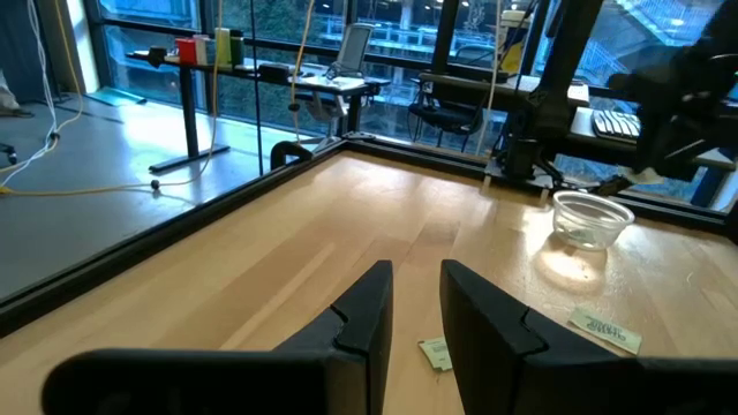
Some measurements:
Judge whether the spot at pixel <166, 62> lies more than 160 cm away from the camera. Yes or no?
yes

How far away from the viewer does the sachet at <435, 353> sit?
roughly 31.3 cm

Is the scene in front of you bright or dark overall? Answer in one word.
Bright

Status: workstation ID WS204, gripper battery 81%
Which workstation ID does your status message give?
Workstation WS204

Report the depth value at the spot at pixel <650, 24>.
roughly 222.6 cm

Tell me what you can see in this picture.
My black gripper is over a wooden tabletop with a clear plastic bowl and small pale green packets on it, in a room with desks, chairs and large windows.

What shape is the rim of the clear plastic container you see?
Its rim is round.

